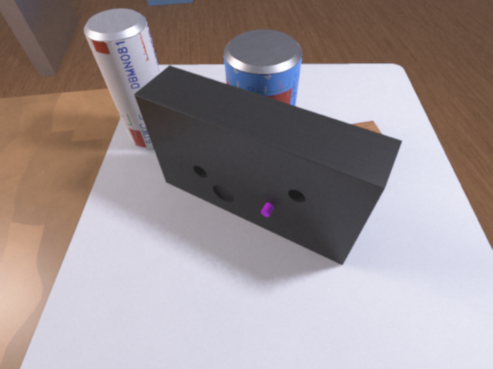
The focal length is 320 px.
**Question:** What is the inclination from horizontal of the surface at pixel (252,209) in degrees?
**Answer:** 90

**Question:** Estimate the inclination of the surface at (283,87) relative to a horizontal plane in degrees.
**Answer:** 90

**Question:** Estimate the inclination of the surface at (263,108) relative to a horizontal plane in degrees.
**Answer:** 0

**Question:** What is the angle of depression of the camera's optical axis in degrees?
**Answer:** 53

